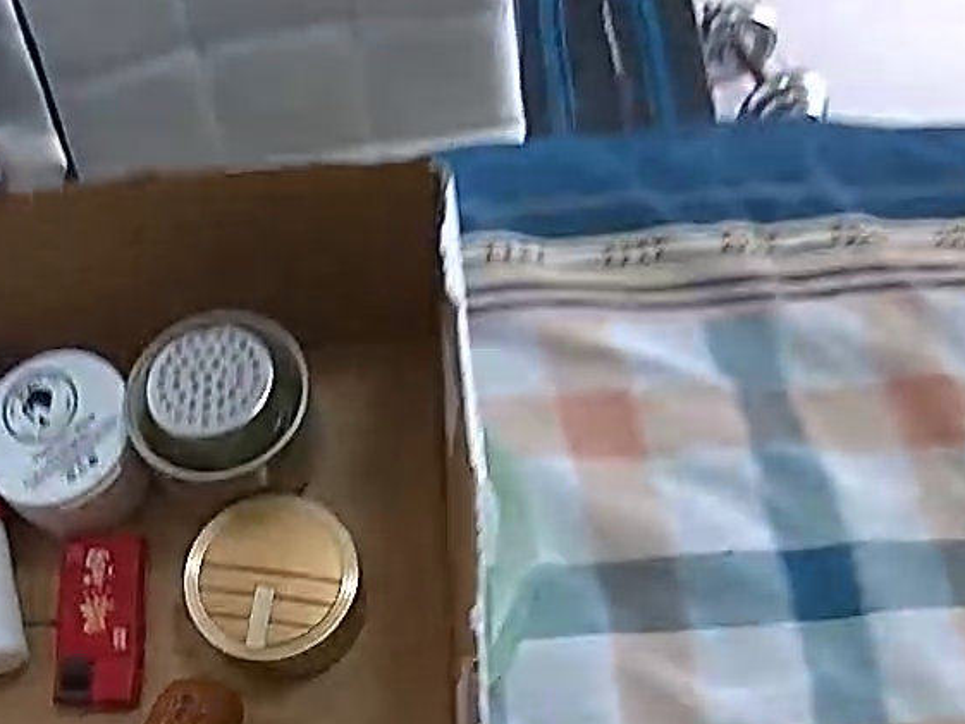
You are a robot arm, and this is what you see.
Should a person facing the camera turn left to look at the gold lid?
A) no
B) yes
A
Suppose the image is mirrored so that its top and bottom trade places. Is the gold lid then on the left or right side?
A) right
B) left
B
